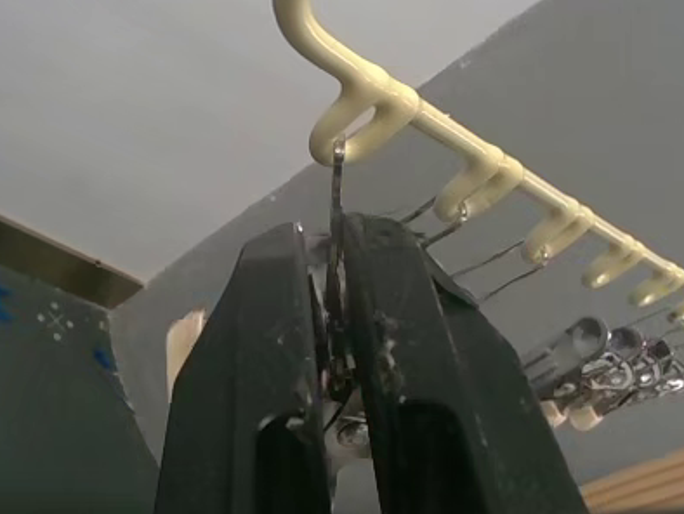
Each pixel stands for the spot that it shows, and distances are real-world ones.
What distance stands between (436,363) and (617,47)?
890mm

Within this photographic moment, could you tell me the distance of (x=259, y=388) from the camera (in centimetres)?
6.7

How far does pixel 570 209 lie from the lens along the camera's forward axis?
0.209m

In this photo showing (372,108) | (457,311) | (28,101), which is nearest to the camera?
(457,311)

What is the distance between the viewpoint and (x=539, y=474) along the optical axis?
6.5 centimetres

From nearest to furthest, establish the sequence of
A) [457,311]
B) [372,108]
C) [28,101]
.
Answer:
[457,311] → [372,108] → [28,101]

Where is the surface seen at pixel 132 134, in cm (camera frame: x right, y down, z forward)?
(-30.7, -18.0, 97.9)

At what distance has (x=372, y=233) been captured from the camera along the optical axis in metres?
0.089

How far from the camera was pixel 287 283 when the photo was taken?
8.1 centimetres

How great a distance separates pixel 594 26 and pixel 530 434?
2.998 ft

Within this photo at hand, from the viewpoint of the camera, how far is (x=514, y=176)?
0.159 metres

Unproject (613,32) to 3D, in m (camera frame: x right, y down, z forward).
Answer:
(0.335, -0.279, 0.861)

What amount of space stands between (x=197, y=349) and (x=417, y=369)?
2.5cm

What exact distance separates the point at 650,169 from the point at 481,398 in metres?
0.800

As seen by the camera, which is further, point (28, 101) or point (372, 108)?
point (28, 101)

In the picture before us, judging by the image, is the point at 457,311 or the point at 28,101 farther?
the point at 28,101

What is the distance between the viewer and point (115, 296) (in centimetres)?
120.5

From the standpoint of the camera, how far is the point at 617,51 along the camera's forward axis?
85.2 cm

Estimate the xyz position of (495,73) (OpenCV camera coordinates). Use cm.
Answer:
(20.5, -24.7, 92.8)

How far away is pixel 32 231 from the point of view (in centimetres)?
105.1

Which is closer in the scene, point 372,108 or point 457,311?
point 457,311

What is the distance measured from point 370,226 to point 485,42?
0.934m

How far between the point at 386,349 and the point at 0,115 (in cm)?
96.6
